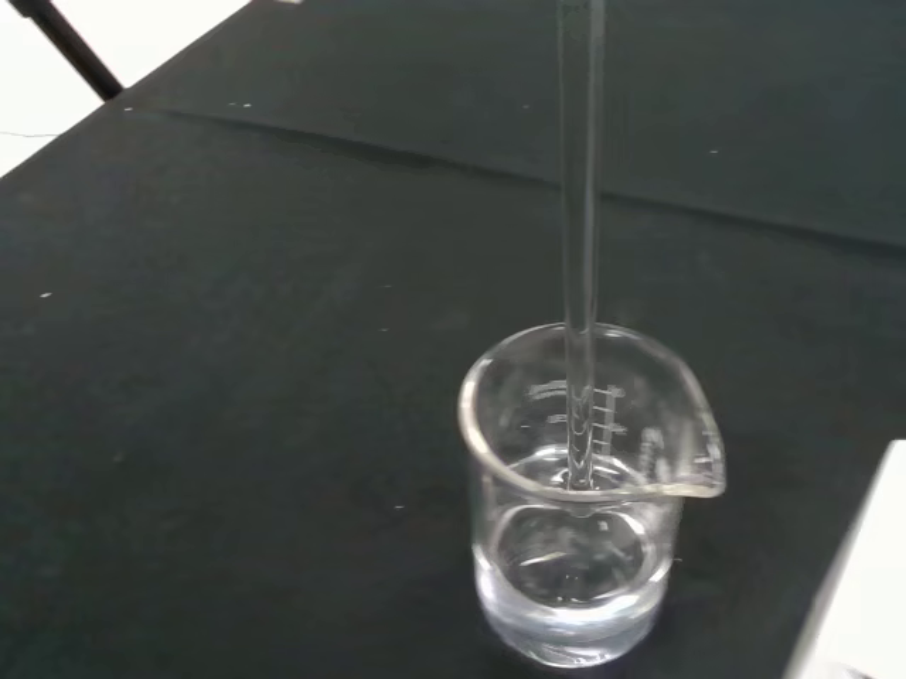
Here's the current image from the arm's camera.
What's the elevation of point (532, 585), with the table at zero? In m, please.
0.035 meters.
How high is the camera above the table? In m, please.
0.275 meters.
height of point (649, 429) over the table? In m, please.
0.062 meters.
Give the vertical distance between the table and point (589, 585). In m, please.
0.034 meters.
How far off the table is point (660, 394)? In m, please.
0.078 meters.
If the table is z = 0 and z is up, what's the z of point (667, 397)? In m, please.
0.079 meters.
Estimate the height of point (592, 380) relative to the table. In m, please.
0.070 meters.
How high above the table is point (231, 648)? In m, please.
0.000 meters.
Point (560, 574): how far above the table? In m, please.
0.034 meters.
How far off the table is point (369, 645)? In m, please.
0.000 meters.
